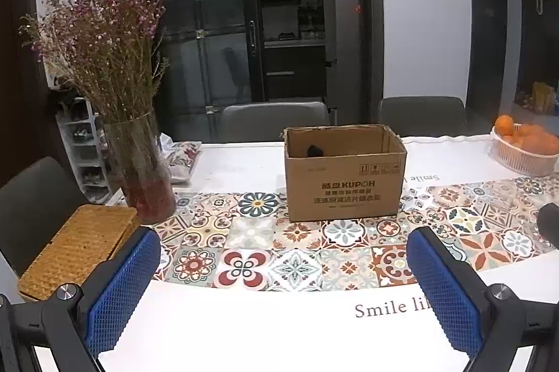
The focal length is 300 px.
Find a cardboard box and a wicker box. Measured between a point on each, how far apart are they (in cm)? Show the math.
Cardboard box: at (358, 177), depth ~ 54.8 cm
Wicker box: at (96, 231), depth ~ 44.3 cm
Gap in the image plane ~ 48.4 cm
Depth gap = 54.8 - 44.3 = 10.5 cm
Total distance = sqrt(gap in the image plane**2 + depth gap**2) = sqrt(48.4**2 + 10.5**2) = 49.5 cm
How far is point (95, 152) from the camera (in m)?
1.75
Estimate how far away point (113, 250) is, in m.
0.41
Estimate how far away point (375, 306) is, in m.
0.39
